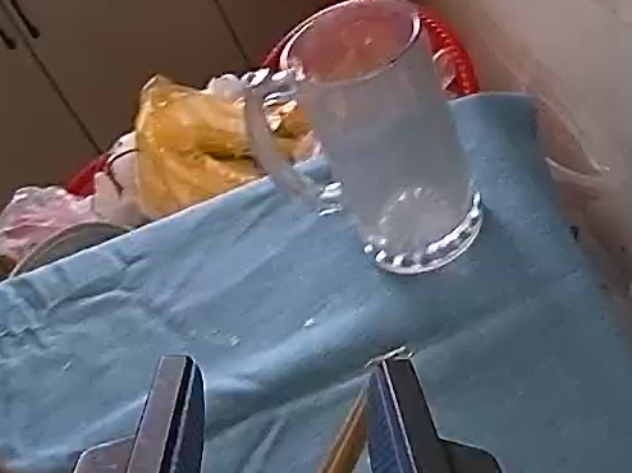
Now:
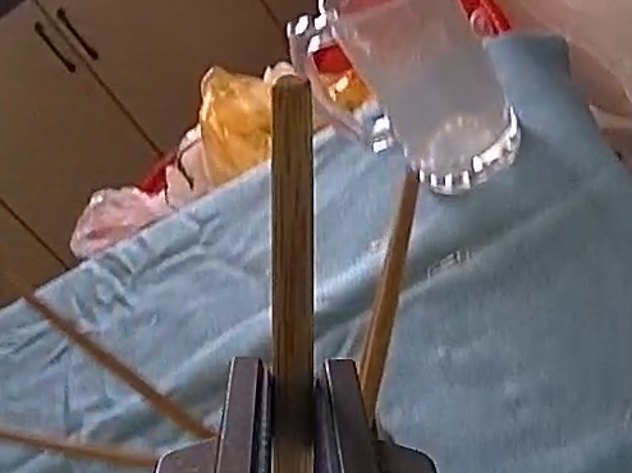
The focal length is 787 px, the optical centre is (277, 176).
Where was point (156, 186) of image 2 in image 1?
[83, 189]
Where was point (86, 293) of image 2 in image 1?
out of view
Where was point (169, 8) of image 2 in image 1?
out of view
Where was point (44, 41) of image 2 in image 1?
out of view
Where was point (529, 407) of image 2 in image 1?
out of view
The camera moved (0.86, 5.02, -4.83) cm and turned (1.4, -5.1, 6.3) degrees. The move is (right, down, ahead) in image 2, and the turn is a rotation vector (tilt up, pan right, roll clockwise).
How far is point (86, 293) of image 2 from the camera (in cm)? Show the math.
In image 1: out of view, so can't triangulate
Estimated depth ~ 66.0 cm
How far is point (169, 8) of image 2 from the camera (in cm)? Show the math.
In image 1: out of view, so can't triangulate
Estimated depth ~ 152.4 cm
